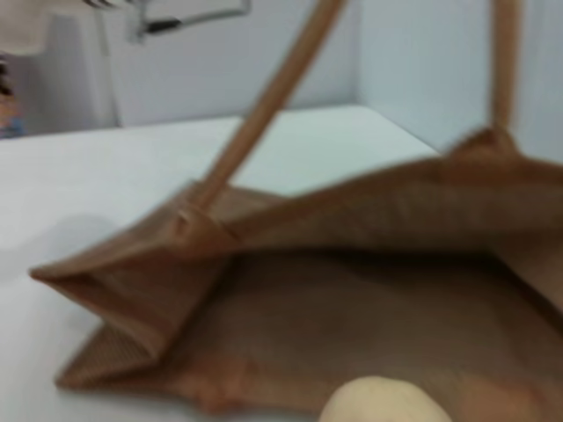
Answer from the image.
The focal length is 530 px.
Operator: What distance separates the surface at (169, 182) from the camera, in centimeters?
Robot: From the viewpoint of this photo, the surface at (169, 182) is 68.1 centimeters away.
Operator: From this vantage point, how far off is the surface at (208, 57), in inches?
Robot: The distance between the lens and the surface at (208, 57) is 35.6 inches.
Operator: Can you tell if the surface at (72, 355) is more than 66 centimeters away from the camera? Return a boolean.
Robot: false
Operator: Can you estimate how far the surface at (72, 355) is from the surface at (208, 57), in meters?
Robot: From the surface at (208, 57) to the surface at (72, 355) it is 0.630 meters.
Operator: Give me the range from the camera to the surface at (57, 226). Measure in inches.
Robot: The depth of the surface at (57, 226) is 22.7 inches.
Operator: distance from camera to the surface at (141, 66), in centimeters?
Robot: The range from the camera to the surface at (141, 66) is 88.0 centimeters.
